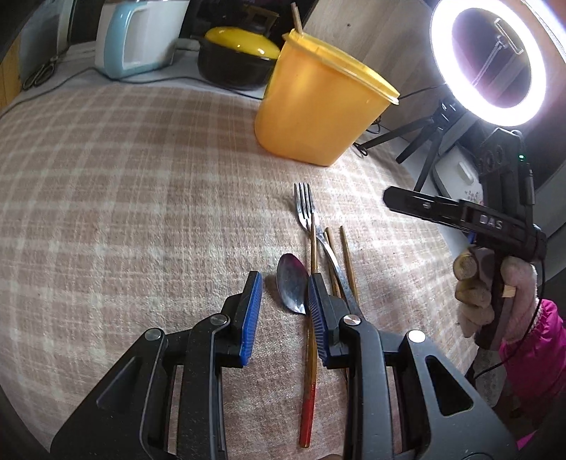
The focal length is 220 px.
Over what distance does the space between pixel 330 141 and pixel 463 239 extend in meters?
0.522

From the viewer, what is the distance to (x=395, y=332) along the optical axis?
0.199 metres

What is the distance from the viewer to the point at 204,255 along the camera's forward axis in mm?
162

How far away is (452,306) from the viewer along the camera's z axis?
27.5 cm

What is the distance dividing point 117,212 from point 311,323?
0.187 metres

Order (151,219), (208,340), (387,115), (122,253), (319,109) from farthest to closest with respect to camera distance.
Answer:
(387,115)
(319,109)
(151,219)
(122,253)
(208,340)

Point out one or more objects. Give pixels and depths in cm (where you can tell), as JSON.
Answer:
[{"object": "yellow-lidded black pot", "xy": [237, 60], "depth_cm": 26.2}, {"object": "metal spoon", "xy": [292, 283], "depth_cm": 16.9}, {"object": "blue-white appliance", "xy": [142, 39]}, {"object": "tall yellow container", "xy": [315, 103], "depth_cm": 19.5}, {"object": "checked cloth", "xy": [142, 184], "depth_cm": 16.5}, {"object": "lit ring light", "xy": [495, 60]}]

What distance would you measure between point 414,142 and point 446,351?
403 millimetres

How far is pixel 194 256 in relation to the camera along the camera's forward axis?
15.7 cm

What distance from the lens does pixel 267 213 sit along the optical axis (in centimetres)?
21.0

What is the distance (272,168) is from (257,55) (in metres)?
0.204

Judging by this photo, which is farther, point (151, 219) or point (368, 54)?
point (368, 54)

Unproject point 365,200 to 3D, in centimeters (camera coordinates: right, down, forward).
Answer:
(11.7, -3.3, 29.7)

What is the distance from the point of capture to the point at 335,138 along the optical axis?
0.244m

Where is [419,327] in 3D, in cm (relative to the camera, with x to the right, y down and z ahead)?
(17.4, 13.4, 21.7)

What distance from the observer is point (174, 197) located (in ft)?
0.572

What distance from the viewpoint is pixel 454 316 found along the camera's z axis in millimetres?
265

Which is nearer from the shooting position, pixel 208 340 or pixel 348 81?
pixel 208 340
